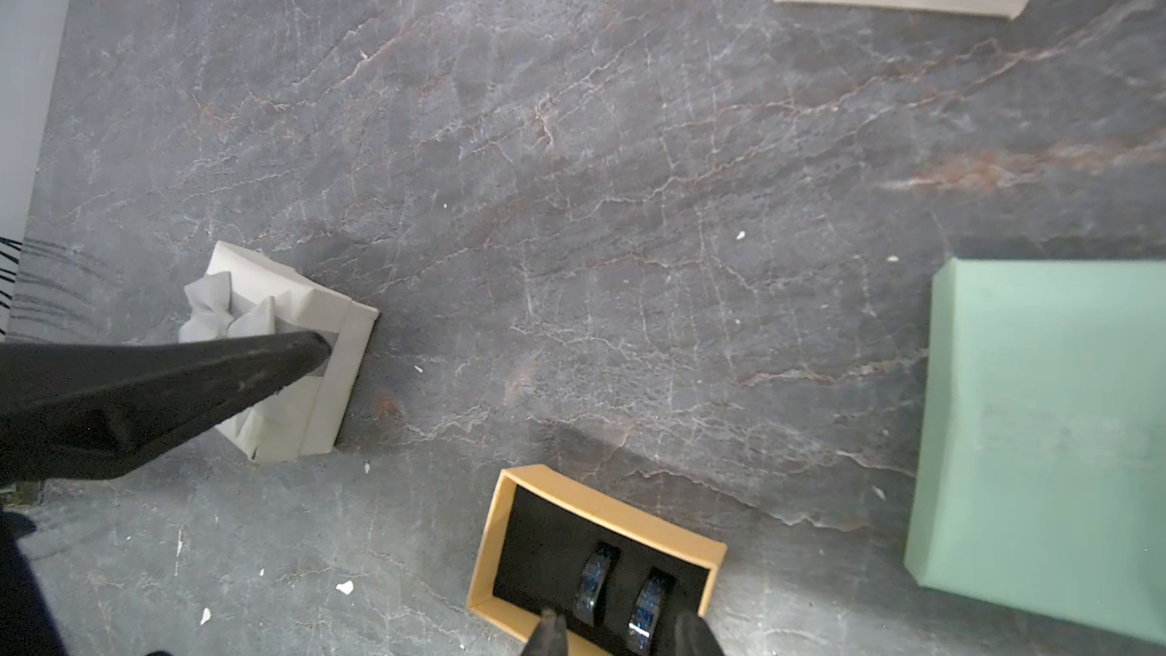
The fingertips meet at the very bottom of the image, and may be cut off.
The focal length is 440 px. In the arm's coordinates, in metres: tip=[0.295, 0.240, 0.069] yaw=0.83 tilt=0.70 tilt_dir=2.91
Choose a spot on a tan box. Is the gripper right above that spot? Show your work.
Tan box: at (645, 524)
Where the gripper would land: (688, 574)
Offset right in the picture ~ -0.013 m
Offset up in the picture ~ 0.015 m
Picture right, in the arm's axes = (cos(yaw), sin(yaw)) = (cos(0.83), sin(0.83)) = (0.675, 0.738)
Picture up, in the arm's axes = (-sin(yaw), cos(yaw)) = (-0.738, 0.675)
Move = offset right * picture right + offset up * picture up = -0.013 * (0.675, 0.738) + 0.015 * (-0.738, 0.675) = (-0.020, 0.001) m
New position = tip + move = (0.295, 0.240) + (-0.020, 0.001) = (0.275, 0.241) m
Distance to move = sqrt((-0.020)**2 + 0.001**2) = 0.02002 m
Lined up (within 0.02 m)? 0.02002 >= 0.02, so no
